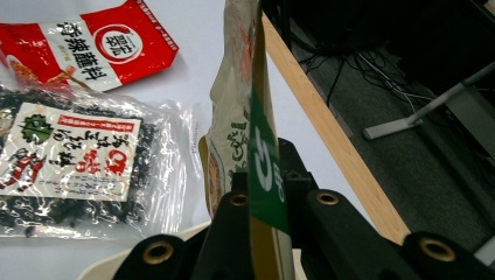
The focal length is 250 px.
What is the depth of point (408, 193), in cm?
134.3
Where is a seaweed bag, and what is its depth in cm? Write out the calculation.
Location: (100, 166)
Edges: (101, 93), (101, 238)
Span in the image = 238 - 93 = 145 px
Physical span ≈ 17.4 cm
Distance = focal length * physical span / span in the image = 250 * 17.4 / 145 = 30.0 cm
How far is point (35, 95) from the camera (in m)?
0.286
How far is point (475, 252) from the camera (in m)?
1.274
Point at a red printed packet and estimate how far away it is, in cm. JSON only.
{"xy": [97, 49], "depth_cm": 37.1}
